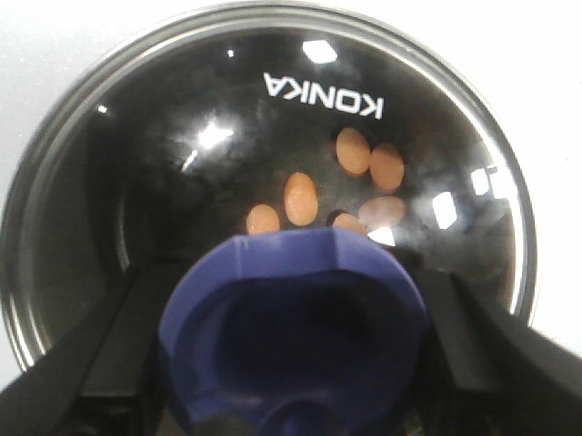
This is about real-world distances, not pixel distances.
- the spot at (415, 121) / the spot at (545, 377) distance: 11 cm.
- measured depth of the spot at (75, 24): 21 cm.
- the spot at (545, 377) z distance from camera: 7 cm.
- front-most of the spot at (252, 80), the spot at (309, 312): The spot at (309, 312).
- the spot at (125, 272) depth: 10 cm.
